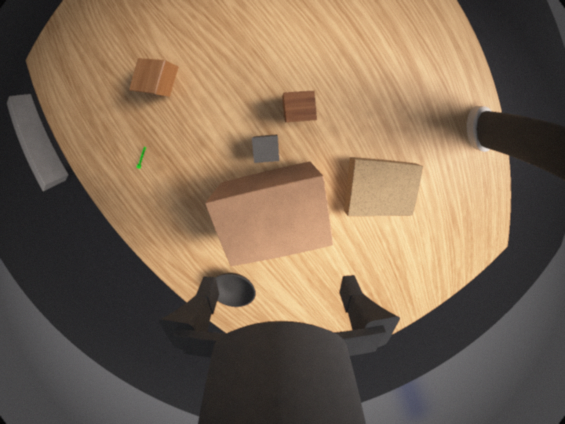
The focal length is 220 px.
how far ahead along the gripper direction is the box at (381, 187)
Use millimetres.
169 millimetres or so.
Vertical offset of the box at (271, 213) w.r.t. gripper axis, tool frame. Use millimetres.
About 12 millimetres up.
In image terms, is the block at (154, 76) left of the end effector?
Yes.
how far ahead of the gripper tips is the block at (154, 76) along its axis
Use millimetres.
Still 136 millimetres.
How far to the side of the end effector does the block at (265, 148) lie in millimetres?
15 millimetres to the left, approximately.
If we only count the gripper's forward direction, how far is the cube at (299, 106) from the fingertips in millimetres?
150 millimetres forward.
